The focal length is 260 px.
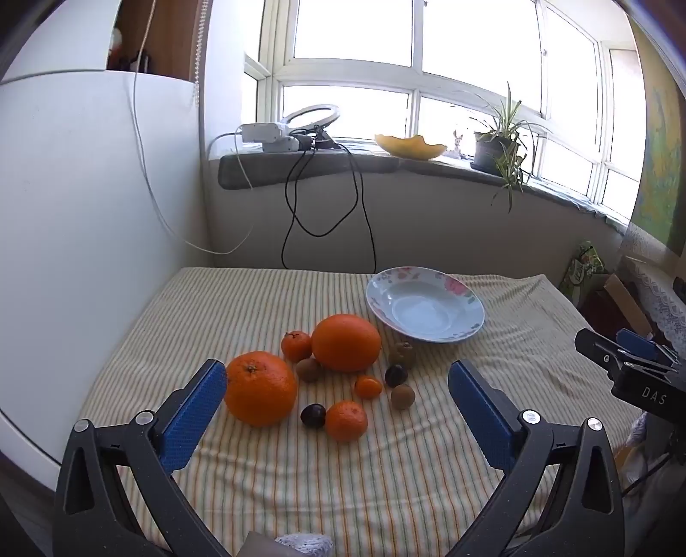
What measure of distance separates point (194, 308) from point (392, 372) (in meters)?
0.30

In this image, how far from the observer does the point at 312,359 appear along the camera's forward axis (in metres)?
0.28

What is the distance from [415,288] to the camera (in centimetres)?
41.8

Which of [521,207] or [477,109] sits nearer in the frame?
[521,207]

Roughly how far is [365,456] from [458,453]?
3.62 inches

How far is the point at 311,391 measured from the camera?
0.26 m

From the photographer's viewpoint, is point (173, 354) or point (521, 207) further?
point (521, 207)

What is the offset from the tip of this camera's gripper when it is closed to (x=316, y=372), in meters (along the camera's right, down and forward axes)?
(-0.023, 0.060, 0.143)

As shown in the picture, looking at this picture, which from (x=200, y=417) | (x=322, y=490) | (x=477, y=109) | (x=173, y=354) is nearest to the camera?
(x=200, y=417)

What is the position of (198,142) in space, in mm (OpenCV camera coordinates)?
(-326, -334, 487)

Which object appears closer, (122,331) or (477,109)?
(122,331)

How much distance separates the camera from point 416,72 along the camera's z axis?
95.3cm

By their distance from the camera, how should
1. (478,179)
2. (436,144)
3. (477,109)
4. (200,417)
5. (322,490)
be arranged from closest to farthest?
1. (200,417)
2. (322,490)
3. (436,144)
4. (478,179)
5. (477,109)

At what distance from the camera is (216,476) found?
16.8 centimetres

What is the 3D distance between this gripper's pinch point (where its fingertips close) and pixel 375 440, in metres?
0.15

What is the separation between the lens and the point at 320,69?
0.95m

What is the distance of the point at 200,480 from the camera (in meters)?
0.16

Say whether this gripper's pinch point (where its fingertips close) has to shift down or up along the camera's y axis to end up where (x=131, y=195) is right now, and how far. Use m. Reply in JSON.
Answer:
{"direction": "up", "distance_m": 0.176}

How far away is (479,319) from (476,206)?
401mm

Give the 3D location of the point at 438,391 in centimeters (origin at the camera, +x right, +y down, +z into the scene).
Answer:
(11.2, 11.9, 26.3)

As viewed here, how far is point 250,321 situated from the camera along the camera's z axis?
35.4cm

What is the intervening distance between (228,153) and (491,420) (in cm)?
66.6

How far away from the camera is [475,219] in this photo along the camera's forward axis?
0.61 metres

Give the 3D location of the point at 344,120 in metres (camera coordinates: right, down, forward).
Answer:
(0.032, -0.831, 1.145)

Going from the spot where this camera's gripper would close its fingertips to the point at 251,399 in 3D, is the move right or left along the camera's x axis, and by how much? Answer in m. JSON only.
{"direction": "left", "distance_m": 0.074}

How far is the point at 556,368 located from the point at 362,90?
1.36 meters

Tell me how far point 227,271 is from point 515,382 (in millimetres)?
495
